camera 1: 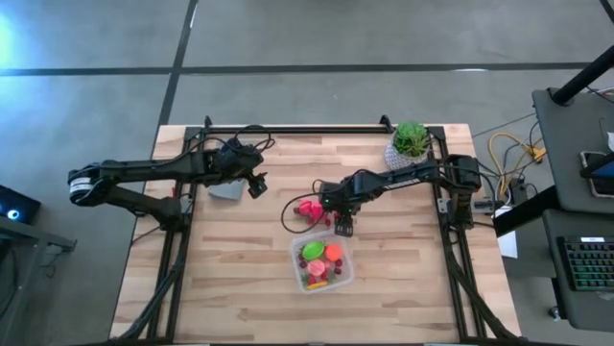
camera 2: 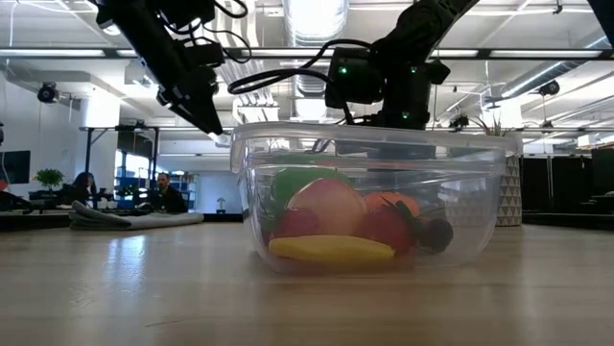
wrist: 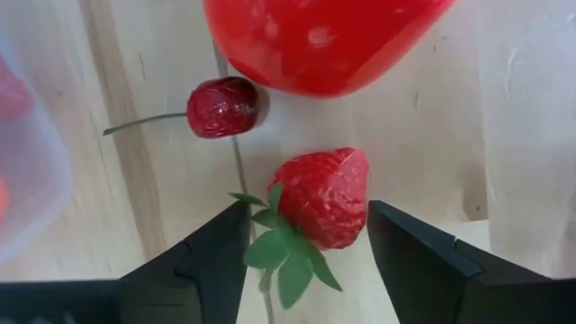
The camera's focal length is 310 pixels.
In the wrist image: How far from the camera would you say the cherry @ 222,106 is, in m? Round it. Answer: 0.09 m.
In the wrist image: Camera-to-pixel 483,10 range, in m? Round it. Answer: 0.10 m.
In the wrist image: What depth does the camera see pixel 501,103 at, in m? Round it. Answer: 0.11 m.
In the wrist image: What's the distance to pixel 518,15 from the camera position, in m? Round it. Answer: 0.10 m.
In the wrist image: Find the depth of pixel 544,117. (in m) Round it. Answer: 0.11 m.
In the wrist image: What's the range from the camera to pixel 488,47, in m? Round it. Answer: 0.10 m.
